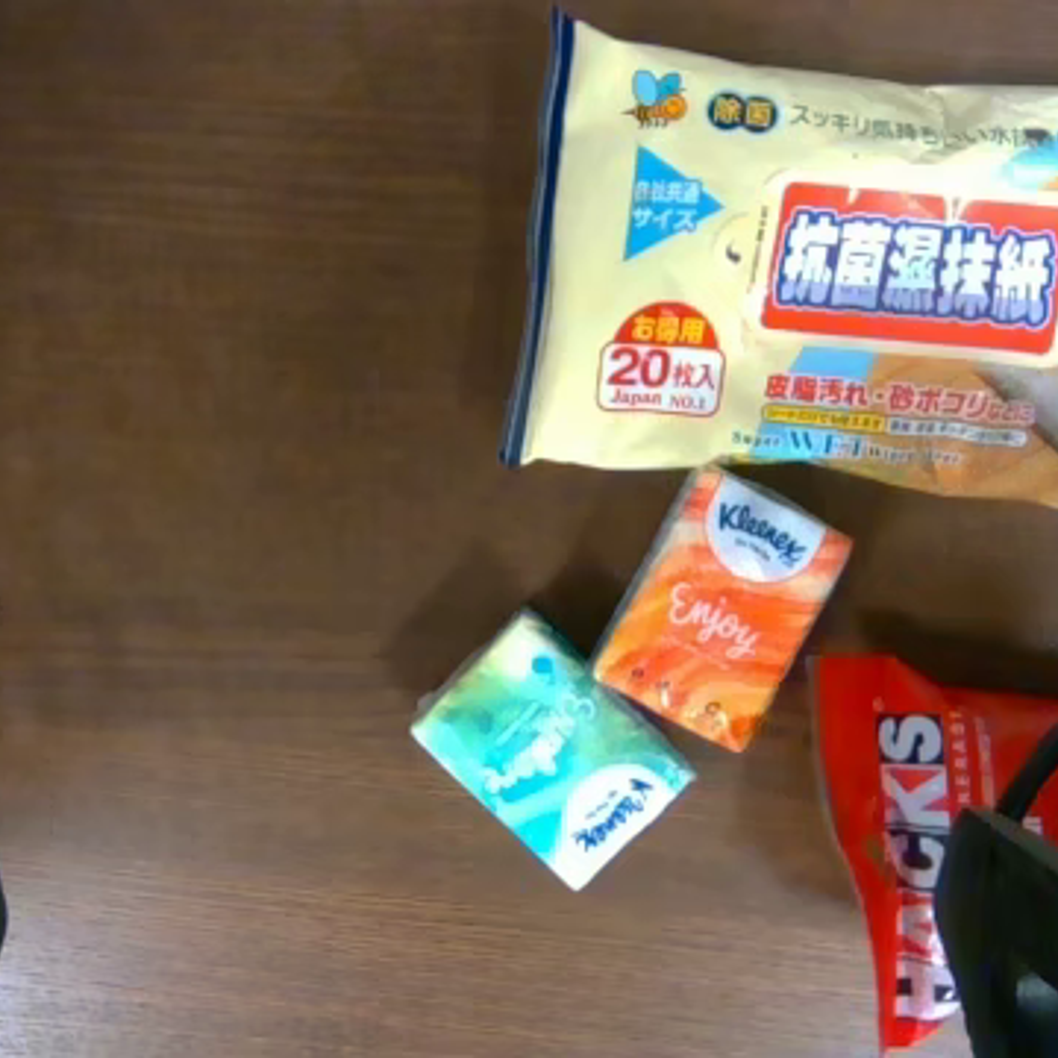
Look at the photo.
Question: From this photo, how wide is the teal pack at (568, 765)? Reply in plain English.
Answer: The width of the teal pack at (568, 765) is 0.052 metres.

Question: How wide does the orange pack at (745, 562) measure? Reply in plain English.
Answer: Edge to edge, the orange pack at (745, 562) spans 0.052 metres.

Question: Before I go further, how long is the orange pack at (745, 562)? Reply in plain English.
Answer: Taking its longest dimension, the orange pack at (745, 562) measures about 0.076 metres.

